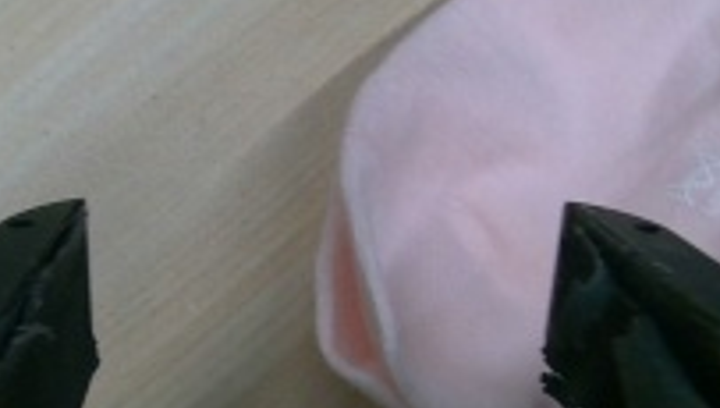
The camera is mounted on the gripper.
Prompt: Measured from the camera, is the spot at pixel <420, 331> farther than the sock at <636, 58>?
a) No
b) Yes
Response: a

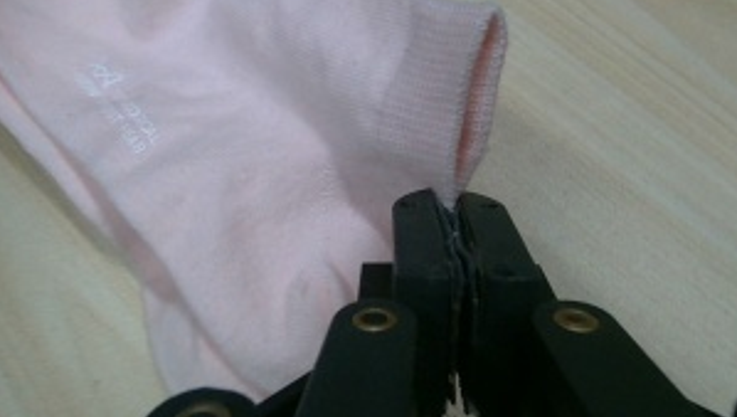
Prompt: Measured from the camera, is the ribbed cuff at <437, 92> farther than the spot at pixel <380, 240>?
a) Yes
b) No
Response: b

